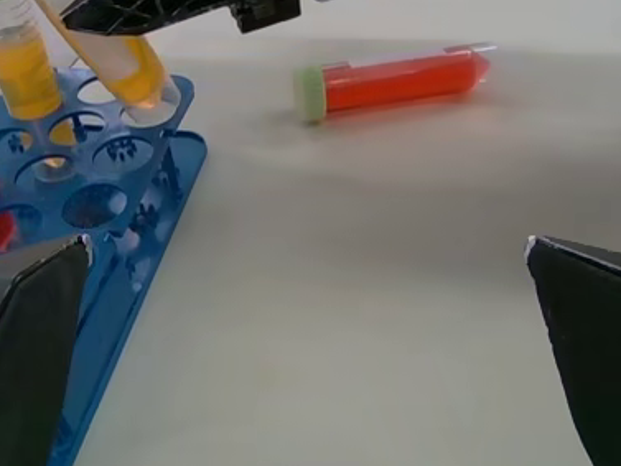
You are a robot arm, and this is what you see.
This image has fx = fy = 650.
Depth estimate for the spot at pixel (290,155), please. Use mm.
I'd say 361 millimeters.
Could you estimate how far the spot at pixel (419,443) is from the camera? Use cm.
23.8 centimeters.
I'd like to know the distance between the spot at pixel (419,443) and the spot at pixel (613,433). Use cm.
roughly 16.4 centimeters
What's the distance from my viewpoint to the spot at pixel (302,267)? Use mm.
Estimated at 303 millimeters.
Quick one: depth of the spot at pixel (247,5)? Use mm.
That's 274 millimeters.
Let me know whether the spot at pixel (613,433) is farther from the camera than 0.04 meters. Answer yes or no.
yes
